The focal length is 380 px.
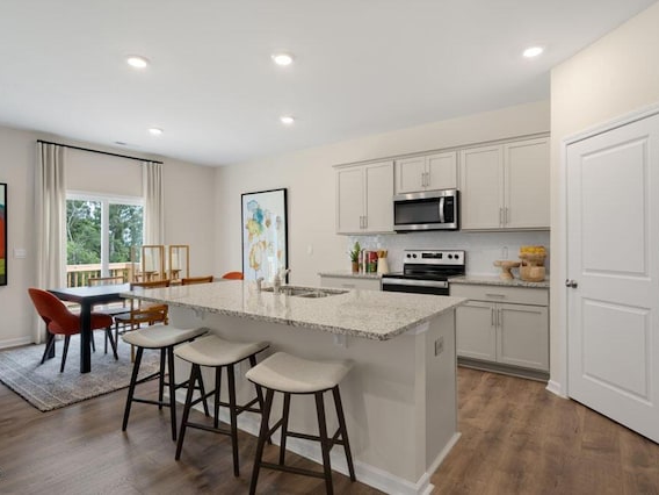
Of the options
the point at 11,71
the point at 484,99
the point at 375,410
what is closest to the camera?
the point at 375,410

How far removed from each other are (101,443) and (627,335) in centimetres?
344

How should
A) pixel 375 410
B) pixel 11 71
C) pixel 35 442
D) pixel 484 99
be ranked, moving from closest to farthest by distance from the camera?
1. pixel 375 410
2. pixel 35 442
3. pixel 11 71
4. pixel 484 99

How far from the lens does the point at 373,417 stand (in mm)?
1970

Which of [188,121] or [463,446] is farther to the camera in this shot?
[188,121]

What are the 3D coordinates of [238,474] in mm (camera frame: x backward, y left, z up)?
(-2031, 486, -1212)

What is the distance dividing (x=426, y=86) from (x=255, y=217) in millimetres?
3682

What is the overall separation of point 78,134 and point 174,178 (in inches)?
65.2

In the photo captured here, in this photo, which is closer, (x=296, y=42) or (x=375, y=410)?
(x=375, y=410)

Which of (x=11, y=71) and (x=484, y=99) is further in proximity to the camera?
(x=484, y=99)

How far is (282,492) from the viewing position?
74.4 inches

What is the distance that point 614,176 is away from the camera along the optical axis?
256 centimetres

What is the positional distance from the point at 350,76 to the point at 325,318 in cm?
226

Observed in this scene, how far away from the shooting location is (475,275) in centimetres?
410

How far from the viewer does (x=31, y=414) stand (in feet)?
9.19

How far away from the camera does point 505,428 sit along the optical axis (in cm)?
252

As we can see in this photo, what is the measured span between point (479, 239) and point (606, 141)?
66.4 inches

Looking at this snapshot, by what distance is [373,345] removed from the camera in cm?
196

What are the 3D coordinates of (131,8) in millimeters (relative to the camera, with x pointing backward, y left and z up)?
(-2273, 1181, 1424)

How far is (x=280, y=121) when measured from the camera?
173 inches

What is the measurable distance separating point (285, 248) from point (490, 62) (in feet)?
12.5

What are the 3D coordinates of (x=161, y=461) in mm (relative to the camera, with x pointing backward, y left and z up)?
(-2176, 958, -1225)

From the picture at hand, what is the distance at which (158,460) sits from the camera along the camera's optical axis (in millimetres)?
2188
